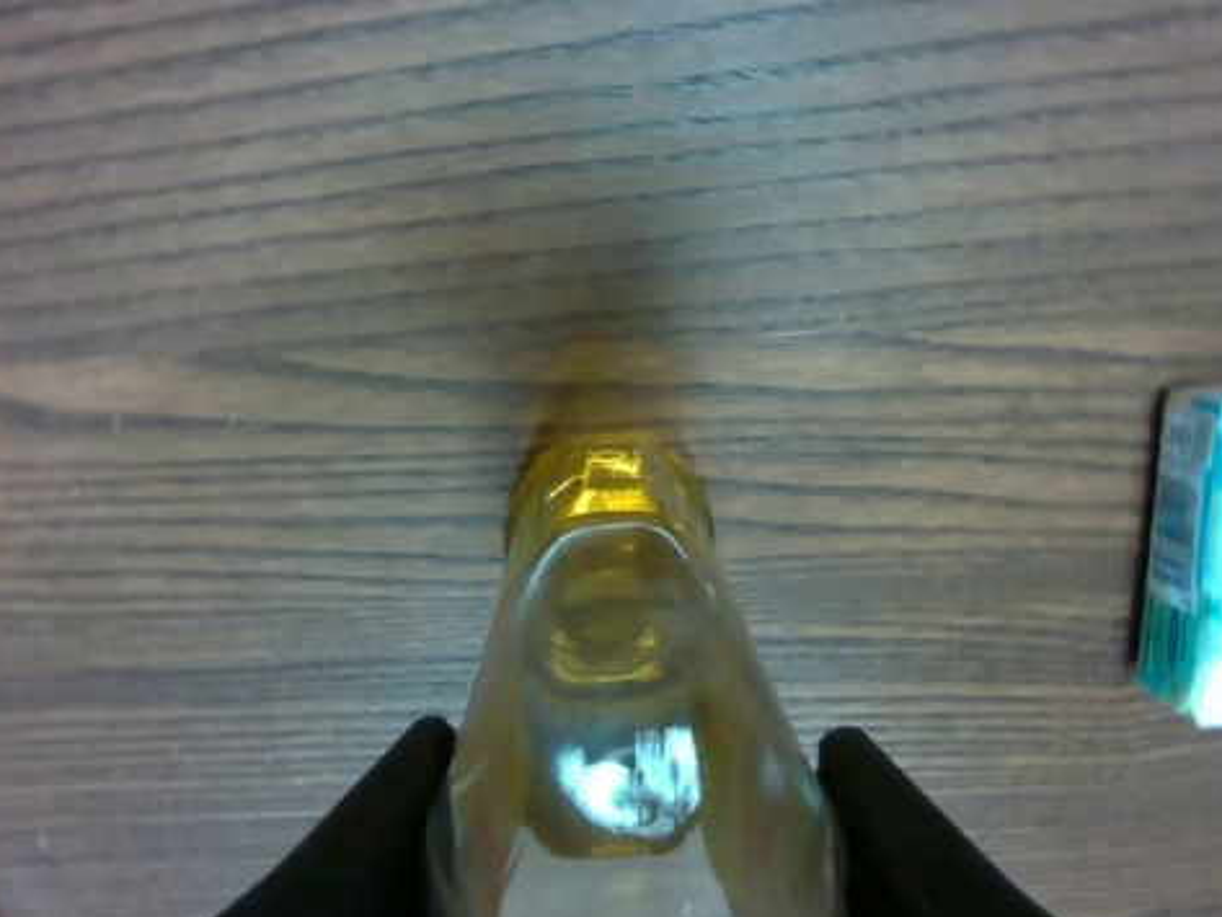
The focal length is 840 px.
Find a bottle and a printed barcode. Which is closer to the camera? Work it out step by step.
Bottle: at (631, 812), depth ~ 7.5 cm
Printed barcode: at (1176, 489), depth ~ 18.9 cm
Depths: 7.5 < 18.9
Closer: bottle
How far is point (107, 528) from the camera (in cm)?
18.6
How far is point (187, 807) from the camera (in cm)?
20.4
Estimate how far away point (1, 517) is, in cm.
18.4
